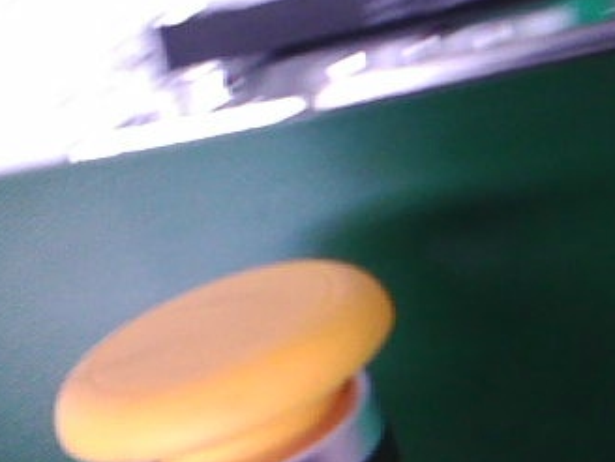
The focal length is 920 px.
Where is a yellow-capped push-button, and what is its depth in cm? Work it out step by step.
Position in the image: (231, 376)
Endpoints: (68, 454), (391, 303)
Apparent size = sqrt((391 - 68)**2 + (454 - 303)**2) = 357 px
Real size ~ 4.1 cm
Depth = focal length * real size / apparent size = 920 * 4.1 / 357 = 10.6 cm
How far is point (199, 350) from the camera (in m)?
0.105
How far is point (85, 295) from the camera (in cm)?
18.1
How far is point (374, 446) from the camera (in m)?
0.105
